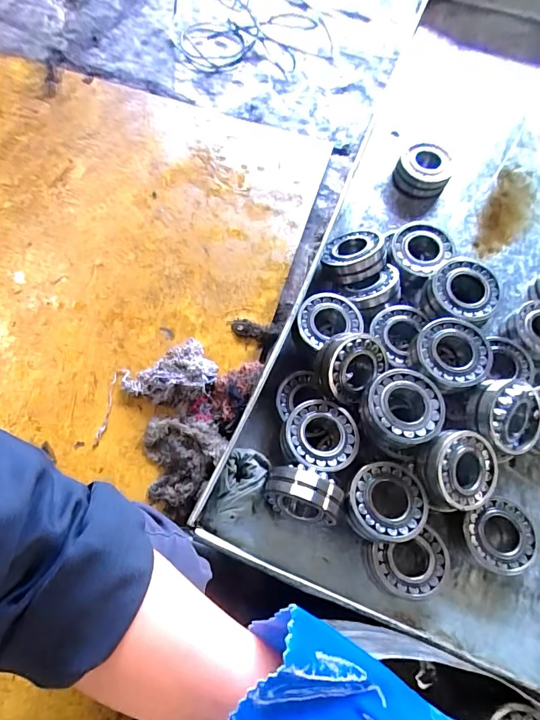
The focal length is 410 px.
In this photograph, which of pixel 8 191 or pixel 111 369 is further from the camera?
pixel 8 191

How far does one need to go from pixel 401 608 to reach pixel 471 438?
28.1 cm

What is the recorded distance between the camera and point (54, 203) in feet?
3.46

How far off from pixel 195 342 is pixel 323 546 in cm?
47.1

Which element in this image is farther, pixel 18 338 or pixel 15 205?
pixel 15 205

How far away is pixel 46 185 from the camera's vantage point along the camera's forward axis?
1.08 metres

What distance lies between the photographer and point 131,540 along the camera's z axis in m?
0.24

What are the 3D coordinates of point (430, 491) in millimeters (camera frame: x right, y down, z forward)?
(239, 205, 637)

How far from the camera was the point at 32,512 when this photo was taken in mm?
212

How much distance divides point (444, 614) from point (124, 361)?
0.73 m

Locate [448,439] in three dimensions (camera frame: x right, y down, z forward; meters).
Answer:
(0.251, 0.119, 0.611)

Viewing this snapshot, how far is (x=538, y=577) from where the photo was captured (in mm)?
661

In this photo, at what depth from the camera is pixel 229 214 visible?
3.471ft

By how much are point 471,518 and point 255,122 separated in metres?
1.15

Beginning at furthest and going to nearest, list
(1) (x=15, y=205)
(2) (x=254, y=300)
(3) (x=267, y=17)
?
(3) (x=267, y=17) > (1) (x=15, y=205) > (2) (x=254, y=300)

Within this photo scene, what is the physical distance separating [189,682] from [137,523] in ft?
0.31

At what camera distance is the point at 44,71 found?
1.35 m

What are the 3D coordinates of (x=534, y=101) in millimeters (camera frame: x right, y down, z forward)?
(547, -534, 984)

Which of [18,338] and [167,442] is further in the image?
[18,338]

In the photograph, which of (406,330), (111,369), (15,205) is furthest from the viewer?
(15,205)

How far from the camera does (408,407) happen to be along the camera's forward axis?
0.66m

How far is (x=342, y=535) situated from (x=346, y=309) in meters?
0.38

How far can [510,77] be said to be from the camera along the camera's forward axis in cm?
99.5
